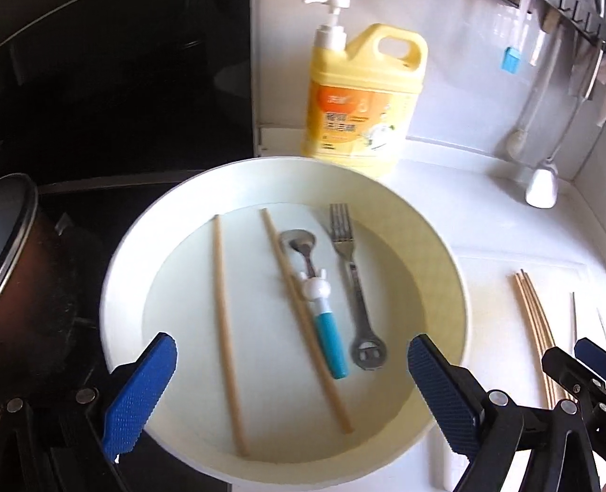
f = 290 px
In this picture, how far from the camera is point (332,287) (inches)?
~10.2 inches
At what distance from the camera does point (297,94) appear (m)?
~0.375 meters
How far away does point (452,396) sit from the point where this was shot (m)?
~0.070 meters
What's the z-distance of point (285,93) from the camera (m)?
~0.373 meters
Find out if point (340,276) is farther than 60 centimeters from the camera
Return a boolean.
false
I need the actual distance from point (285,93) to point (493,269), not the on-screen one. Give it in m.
~0.366 meters
